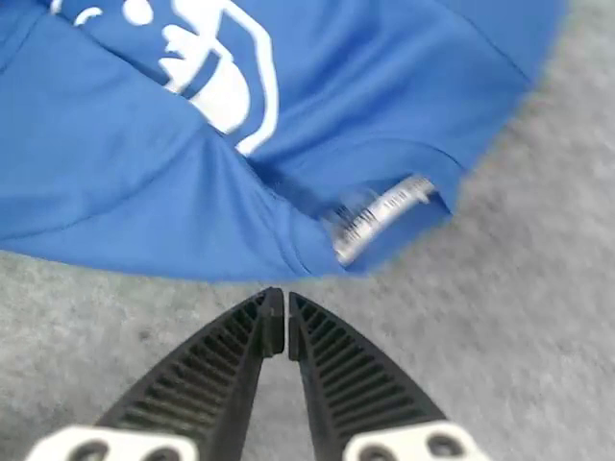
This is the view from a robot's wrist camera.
Where along the depth axis is the label located at (380, 216), counting from the camera? Reply in plain English. The camera is 22.3 cm from the label located at (380, 216).
Estimate how far from the lens point (501, 182) is. Reply in plain English. Depth: 24.0 cm.
Tell me the distance from the viewpoint to point (345, 302). Reply in plain English. I'd say 23.6 cm.
